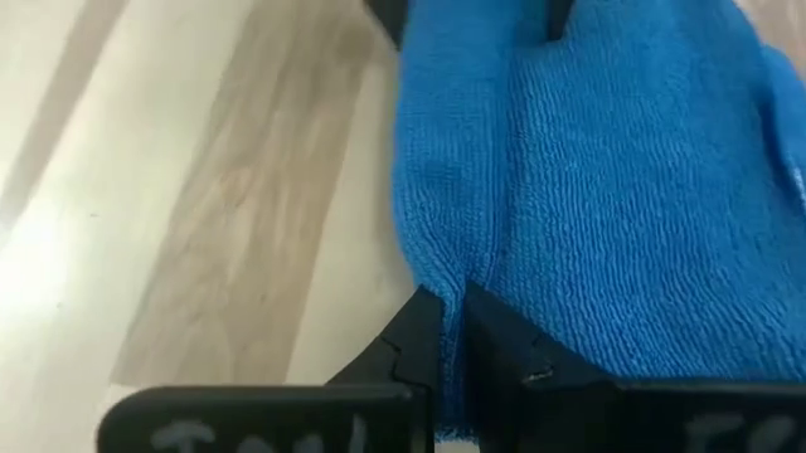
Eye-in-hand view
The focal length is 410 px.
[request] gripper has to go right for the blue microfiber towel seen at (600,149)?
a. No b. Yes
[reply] b.
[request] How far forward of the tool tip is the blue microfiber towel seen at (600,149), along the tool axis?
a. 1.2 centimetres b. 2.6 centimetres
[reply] a.
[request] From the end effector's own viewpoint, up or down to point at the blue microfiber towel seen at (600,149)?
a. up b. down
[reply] a.
